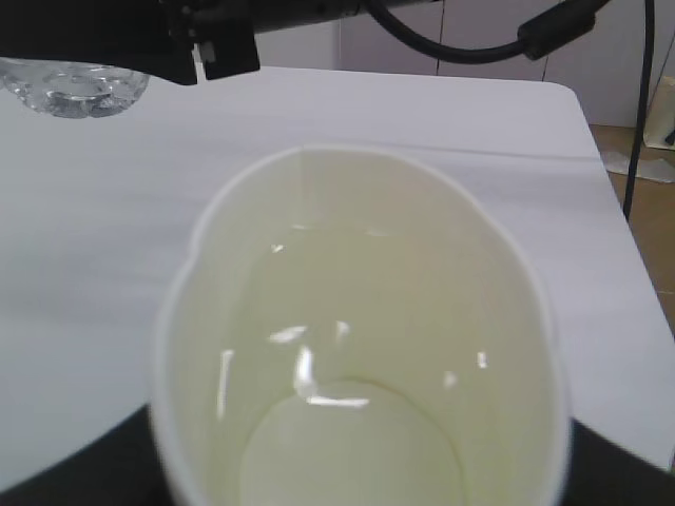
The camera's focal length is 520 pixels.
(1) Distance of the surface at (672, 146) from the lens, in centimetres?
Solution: About 174.2 centimetres from the camera.
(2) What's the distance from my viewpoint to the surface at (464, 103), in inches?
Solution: The camera is 19.7 inches from the surface at (464, 103).
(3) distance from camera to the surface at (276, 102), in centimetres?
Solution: Around 50.4 centimetres.
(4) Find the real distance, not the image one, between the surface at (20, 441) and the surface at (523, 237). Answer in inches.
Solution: ~11.2 inches
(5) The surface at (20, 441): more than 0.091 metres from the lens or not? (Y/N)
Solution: Y
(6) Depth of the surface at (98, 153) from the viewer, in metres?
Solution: 0.421 metres.
